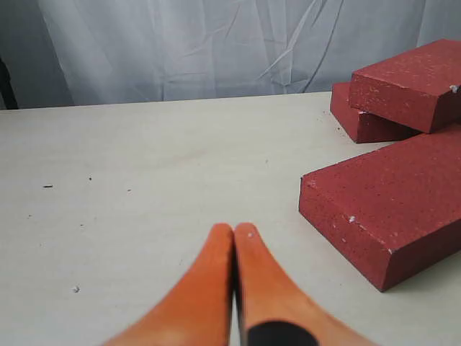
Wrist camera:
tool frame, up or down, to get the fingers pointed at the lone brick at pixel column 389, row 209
Down.
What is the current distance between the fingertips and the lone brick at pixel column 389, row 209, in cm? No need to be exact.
24 centimeters.
